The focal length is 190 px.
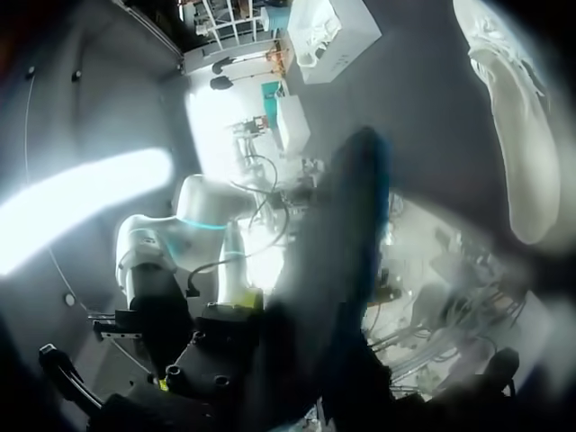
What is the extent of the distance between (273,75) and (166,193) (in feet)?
12.19

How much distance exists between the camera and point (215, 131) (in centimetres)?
394.0

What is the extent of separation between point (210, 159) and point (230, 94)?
1675 millimetres

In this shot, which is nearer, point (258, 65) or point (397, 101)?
point (397, 101)

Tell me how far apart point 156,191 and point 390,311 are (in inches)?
163.40

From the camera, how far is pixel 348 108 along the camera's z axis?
0.52 m

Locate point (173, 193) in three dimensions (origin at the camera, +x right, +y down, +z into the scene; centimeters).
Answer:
(-225.4, -52.7, 348.5)

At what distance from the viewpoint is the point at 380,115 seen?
38.0 cm

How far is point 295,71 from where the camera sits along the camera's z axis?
0.90 metres

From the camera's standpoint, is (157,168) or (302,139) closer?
(302,139)

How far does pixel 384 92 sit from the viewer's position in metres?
0.32

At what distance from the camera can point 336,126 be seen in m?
0.68

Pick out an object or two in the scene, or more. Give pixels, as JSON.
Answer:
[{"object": "insole", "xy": [355, 253]}]

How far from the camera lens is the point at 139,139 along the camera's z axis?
2474mm

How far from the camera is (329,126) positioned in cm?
74.6

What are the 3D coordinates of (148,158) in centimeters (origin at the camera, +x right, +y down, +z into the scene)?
(-226.2, -101.6, 255.6)

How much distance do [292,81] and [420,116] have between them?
1.09 meters

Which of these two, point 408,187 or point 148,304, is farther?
point 408,187
